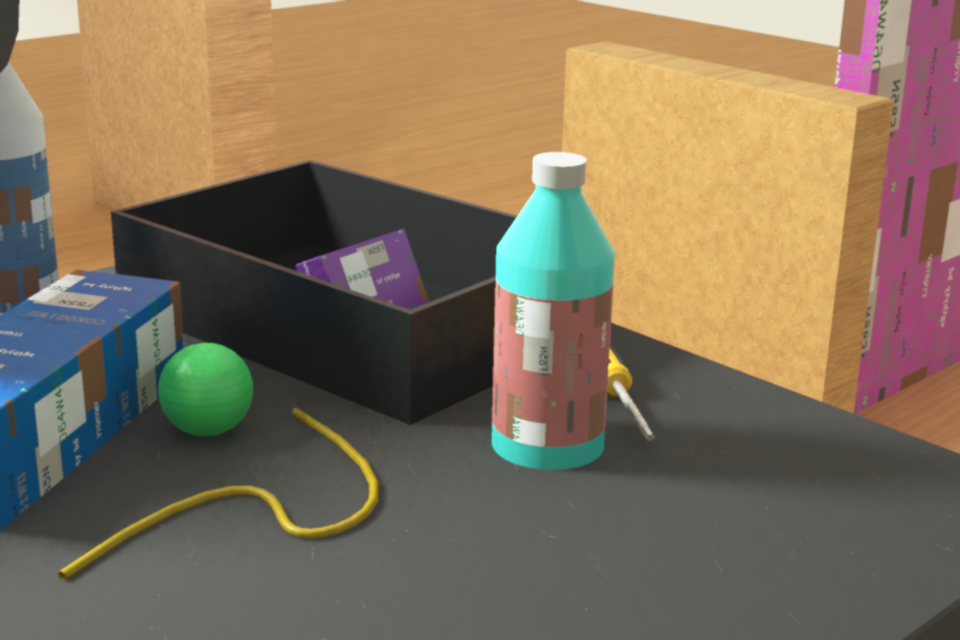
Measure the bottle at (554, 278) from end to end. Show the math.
Physical size ≈ 18.6 cm
Edges: (545, 469), (561, 152)
Apparent size = √((561 - 545)² + (469 - 152)²) = 317 px
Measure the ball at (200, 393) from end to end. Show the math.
Physical size ≈ 5.5 cm
Edges: (172, 422), (238, 356)
Apparent size = √((238 - 172)² + (422 - 356)²) = 93 px
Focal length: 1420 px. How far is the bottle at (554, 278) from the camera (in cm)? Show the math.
Distance from the camera = focal length · physical size / apparent size = 1420 · 18.6 / 317 = 83.3 cm
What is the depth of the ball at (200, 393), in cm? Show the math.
Distance from the camera = focal length · physical size / apparent size = 1420 · 5.5 / 93 = 84.0 cm
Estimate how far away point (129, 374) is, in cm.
87.5
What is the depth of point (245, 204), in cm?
113.2
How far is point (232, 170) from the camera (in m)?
3.18
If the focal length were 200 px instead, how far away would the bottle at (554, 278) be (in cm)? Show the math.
Distance from the camera = focal length · physical size / apparent size = 200 · 18.6 / 317 = 11.7 cm
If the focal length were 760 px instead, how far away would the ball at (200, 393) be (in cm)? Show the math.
Distance from the camera = focal length · physical size / apparent size = 760 · 5.5 / 93 = 44.9 cm
